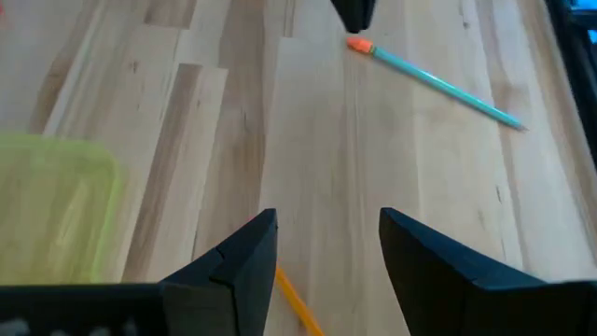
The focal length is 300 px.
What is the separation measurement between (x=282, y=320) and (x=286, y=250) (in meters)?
0.049

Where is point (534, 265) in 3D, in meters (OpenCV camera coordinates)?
(0.196, 0.083, 0.257)

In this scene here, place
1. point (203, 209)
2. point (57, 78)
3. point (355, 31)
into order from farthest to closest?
point (57, 78) > point (203, 209) > point (355, 31)

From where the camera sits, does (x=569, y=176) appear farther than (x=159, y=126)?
Yes

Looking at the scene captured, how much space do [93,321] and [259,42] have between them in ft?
0.999

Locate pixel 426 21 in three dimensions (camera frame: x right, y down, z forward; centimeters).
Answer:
(14.1, -17.2, 34.9)

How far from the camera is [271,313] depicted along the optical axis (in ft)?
0.711

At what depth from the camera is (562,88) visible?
33.9 centimetres

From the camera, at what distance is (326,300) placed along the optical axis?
0.737 ft

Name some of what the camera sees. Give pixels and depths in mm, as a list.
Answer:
- orange pencil (297, 301): 218 mm

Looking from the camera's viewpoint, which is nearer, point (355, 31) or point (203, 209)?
point (355, 31)

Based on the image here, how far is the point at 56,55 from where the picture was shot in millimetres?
267

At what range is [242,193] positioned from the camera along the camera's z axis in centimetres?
24.5

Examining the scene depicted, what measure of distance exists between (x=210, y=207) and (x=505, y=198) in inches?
10.30

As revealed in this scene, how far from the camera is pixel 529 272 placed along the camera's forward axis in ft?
0.835

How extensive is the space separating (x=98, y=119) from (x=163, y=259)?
131 millimetres

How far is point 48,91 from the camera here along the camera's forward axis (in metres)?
0.254

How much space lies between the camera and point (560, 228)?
10.79 inches
